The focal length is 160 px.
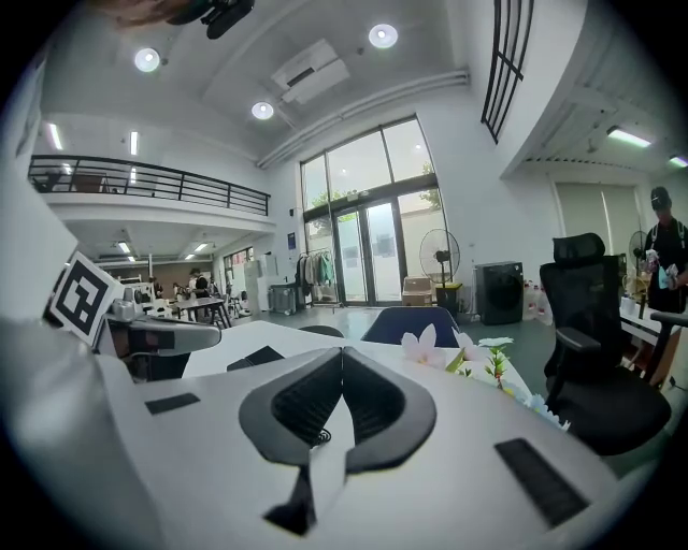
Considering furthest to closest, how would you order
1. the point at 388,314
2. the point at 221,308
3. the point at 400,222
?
the point at 400,222, the point at 221,308, the point at 388,314

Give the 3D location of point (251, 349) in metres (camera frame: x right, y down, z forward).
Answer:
(-0.346, 0.297, 0.519)

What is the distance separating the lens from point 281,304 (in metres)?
3.979

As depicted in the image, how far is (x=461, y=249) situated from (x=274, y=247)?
475.1cm

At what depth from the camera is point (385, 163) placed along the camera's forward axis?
3.281m

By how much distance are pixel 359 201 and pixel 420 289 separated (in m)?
2.377

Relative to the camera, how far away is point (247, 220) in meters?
4.030

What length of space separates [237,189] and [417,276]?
17.182 ft

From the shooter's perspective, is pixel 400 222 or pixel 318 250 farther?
pixel 318 250

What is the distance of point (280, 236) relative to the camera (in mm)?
4587

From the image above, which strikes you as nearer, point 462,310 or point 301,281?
point 462,310

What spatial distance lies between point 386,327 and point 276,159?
5755 mm

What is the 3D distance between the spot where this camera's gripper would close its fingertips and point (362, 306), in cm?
373.1

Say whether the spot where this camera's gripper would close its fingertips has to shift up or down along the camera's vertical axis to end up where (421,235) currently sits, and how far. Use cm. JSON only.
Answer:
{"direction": "up", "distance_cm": 73.5}

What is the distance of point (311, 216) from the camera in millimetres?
4326

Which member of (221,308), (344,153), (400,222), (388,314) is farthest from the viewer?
(344,153)

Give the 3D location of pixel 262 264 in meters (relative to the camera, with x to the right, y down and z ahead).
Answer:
(-2.475, -0.149, 4.623)

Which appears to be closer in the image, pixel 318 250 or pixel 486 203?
pixel 486 203

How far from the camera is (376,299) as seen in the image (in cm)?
357.4

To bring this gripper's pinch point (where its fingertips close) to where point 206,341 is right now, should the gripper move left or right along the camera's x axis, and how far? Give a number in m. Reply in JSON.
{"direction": "left", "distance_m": 0.146}

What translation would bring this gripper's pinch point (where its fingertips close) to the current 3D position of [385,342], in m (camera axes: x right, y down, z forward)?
(0.170, 0.237, 0.502)

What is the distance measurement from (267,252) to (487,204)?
5513 mm

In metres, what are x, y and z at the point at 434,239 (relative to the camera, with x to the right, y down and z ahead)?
(1.374, -0.468, 2.272)

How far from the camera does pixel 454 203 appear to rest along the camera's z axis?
2474 mm

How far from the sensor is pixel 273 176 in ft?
15.730

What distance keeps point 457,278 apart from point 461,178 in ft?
5.974

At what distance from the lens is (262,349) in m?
0.326
